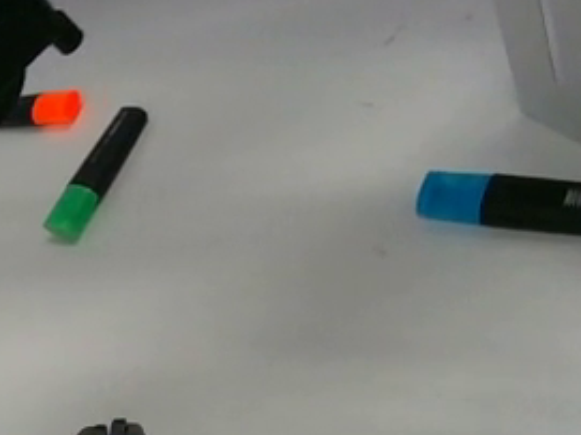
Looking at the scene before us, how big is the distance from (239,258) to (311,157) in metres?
0.07

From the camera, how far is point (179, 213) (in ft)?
1.69

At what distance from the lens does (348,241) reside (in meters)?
0.46

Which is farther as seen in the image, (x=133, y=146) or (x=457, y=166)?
(x=133, y=146)

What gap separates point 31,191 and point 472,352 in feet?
1.10

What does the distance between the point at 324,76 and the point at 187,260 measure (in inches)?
5.69

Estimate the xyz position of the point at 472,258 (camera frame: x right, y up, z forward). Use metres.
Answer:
(0.085, -0.020, 0.422)

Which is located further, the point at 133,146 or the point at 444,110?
the point at 133,146

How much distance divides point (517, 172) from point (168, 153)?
219 mm

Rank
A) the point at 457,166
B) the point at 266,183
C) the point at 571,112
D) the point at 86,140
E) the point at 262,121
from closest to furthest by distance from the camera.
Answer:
the point at 571,112 → the point at 457,166 → the point at 266,183 → the point at 262,121 → the point at 86,140

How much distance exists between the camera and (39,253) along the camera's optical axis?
21.26 inches

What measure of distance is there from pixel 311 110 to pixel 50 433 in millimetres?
245

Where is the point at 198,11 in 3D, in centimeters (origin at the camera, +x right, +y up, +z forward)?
(-6.9, 14.9, 64.0)

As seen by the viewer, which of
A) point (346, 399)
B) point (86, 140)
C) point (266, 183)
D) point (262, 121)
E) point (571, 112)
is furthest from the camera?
point (86, 140)

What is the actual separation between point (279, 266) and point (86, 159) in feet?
0.56

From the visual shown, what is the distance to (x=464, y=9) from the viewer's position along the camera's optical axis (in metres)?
0.53

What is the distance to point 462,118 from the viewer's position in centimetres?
48.0

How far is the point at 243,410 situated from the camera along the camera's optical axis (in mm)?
413

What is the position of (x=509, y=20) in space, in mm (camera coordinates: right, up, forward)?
(96, 87, 417)

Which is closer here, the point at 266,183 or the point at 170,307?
the point at 170,307

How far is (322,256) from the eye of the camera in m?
0.46

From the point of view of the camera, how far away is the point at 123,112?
57.6 centimetres

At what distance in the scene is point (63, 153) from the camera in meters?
0.60
